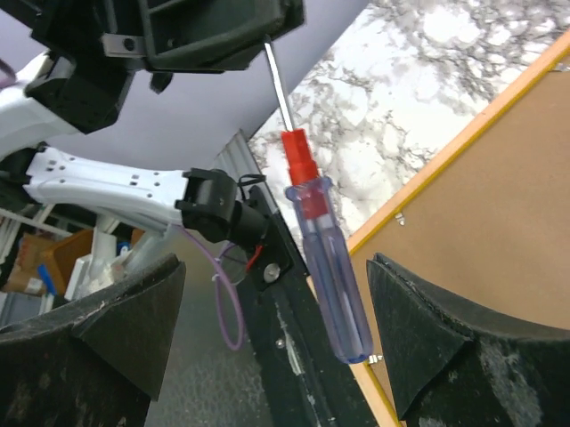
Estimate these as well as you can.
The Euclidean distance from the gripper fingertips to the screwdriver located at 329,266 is 2.4 cm.
